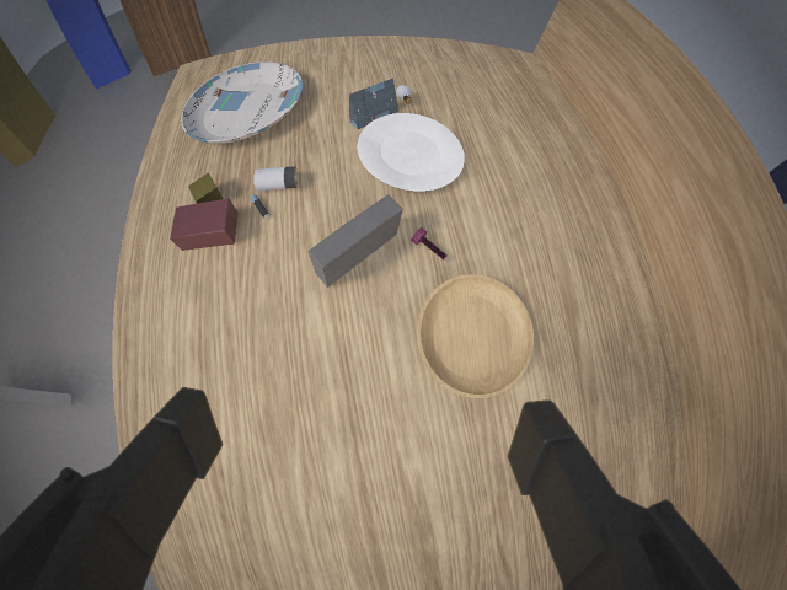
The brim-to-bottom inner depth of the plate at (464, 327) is 1.8 cm.
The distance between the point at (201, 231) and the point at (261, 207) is 9.5 cm.
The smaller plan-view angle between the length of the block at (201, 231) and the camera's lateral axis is 6°.
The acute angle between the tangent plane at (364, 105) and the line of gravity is 23°.
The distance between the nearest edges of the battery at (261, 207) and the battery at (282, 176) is 0.6 cm.
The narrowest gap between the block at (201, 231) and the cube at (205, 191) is 0.7 cm.
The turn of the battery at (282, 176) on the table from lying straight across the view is 4°.
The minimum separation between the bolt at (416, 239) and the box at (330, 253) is 2.2 cm.
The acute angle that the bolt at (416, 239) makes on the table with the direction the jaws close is 40°.
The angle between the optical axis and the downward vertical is 18°.
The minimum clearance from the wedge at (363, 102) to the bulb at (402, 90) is 1.9 cm.
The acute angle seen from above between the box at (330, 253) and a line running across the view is 42°.
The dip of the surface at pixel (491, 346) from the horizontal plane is 0°.
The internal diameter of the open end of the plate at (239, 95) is 23.2 cm.
